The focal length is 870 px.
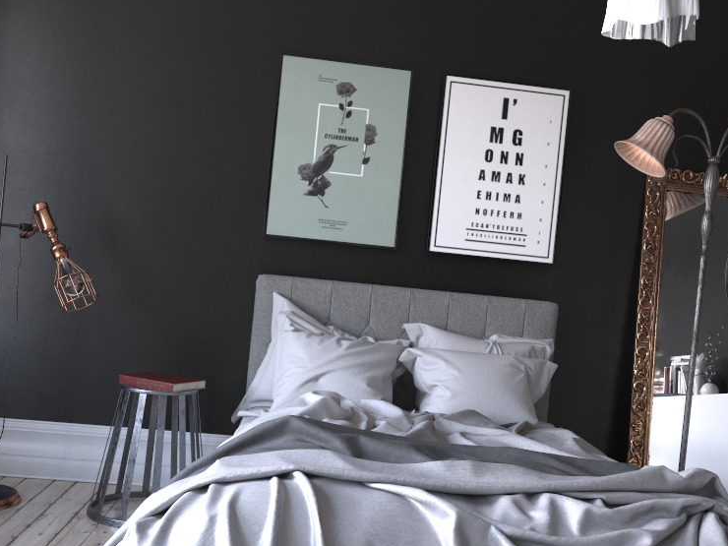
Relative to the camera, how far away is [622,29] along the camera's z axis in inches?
65.5

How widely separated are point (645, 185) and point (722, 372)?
1.24 metres

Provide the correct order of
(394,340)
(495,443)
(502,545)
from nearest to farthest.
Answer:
1. (502,545)
2. (495,443)
3. (394,340)

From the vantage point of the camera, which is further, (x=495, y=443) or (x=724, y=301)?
(x=724, y=301)

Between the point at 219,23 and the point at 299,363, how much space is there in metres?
2.09

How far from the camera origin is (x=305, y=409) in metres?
3.57

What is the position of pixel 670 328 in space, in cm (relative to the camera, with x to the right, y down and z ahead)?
(187, 34, 524)

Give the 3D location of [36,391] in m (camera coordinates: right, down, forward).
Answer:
(-1.89, 0.68, 5.12)

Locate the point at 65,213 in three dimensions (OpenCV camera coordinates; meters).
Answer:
(-1.72, -0.34, 5.12)

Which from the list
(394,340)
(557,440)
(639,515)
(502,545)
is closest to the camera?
(502,545)

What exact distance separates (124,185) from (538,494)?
326cm

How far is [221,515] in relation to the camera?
102 inches

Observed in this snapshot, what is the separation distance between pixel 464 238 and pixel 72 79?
8.05 ft

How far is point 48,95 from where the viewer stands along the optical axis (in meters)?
5.11

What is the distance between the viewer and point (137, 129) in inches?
203

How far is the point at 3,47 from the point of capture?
510cm

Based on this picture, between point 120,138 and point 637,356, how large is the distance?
10.9 ft

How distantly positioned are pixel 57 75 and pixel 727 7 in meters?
4.06

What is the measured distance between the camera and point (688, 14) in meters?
1.54

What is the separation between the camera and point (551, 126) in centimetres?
525

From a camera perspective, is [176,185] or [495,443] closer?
[495,443]

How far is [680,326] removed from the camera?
5.25 meters
